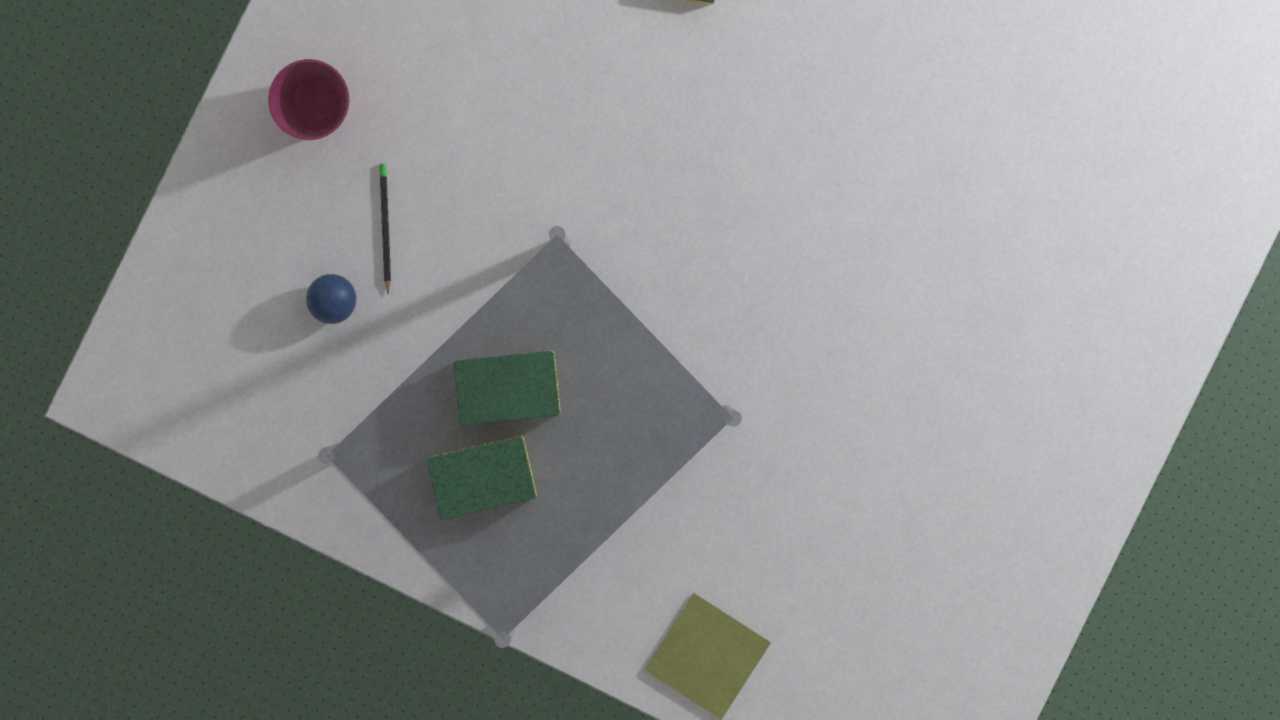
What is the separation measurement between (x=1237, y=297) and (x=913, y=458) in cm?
41.0

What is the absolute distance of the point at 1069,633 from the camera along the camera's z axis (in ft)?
12.612

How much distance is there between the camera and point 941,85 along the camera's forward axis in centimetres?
384.1

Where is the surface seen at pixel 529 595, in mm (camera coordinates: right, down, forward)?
(-116, 247, 3554)

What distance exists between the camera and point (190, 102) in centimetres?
468.4

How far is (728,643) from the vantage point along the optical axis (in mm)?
3837

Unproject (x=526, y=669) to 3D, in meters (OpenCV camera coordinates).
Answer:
(-0.157, 0.428, 4.687)

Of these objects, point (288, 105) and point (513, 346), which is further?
point (288, 105)

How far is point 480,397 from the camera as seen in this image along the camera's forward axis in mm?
3518

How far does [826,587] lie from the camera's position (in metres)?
3.844

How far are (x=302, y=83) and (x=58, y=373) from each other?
3.297ft

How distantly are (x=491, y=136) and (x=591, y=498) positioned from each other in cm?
50.5

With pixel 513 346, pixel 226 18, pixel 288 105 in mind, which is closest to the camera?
pixel 513 346

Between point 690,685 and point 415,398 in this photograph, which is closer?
point 415,398

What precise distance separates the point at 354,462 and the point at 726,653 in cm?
53.7

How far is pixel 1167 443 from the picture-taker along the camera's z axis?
3.843 meters

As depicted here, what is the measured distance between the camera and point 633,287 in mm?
3842
